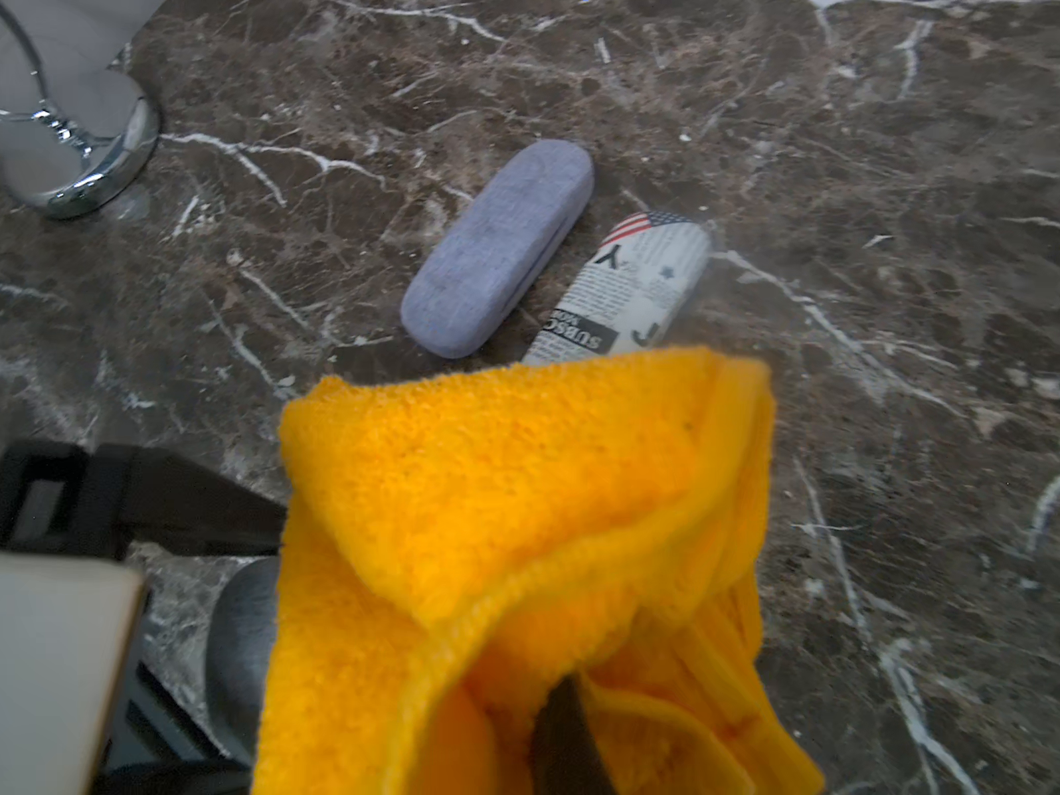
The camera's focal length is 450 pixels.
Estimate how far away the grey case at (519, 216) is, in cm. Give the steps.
Actual size ~ 15.6 cm
Edges: (424, 346), (573, 144)
Size in pixels = sqrt((573 - 424)**2 + (346 - 144)**2) = 251 px
Distance from the camera = focal length * actual size / size in pixels = 450 * 15.6 / 251 = 28.0 cm
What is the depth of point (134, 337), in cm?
35.2
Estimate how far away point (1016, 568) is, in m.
0.215
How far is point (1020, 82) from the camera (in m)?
0.286
